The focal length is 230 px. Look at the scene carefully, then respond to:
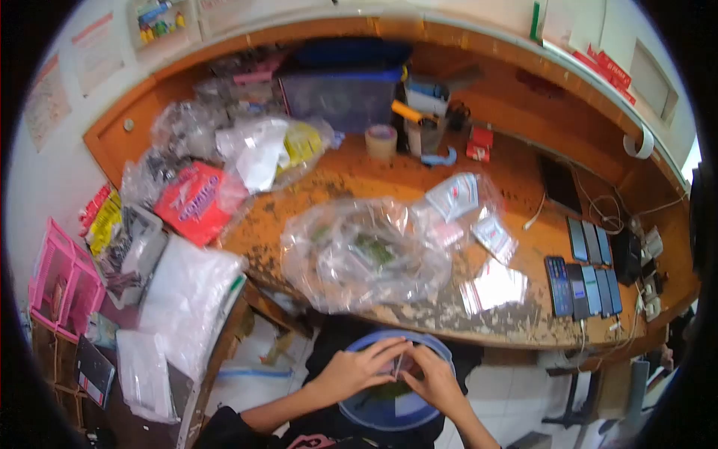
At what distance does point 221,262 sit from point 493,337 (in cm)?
62.0

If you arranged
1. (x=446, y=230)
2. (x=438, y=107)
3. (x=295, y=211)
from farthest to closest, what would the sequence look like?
(x=438, y=107)
(x=295, y=211)
(x=446, y=230)

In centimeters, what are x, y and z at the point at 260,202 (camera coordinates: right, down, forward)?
(-27.2, -5.4, 59.5)

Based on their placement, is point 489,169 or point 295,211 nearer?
point 295,211

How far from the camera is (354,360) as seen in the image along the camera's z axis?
0.281 metres

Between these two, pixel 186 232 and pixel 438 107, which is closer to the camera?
pixel 186 232

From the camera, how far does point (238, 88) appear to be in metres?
0.727

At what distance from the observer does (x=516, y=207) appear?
22.14 inches

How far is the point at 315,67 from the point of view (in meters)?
0.617

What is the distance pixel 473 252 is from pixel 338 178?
0.405 meters

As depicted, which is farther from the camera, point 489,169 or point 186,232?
point 489,169

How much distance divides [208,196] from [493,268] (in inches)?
32.18

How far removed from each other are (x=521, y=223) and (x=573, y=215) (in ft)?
0.902

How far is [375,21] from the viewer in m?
0.319

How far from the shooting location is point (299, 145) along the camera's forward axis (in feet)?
2.104

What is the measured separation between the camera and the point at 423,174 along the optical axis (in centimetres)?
64.0

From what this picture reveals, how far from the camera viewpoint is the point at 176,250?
462 mm

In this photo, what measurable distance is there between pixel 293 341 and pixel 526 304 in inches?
42.71

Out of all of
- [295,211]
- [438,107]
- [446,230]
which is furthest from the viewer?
[438,107]

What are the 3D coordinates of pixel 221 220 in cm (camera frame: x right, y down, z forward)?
(-35.7, -0.3, 52.5)

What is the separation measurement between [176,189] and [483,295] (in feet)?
3.088

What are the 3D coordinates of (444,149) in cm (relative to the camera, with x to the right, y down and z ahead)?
(27.9, -23.6, 68.7)

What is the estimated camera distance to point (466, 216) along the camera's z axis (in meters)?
0.507
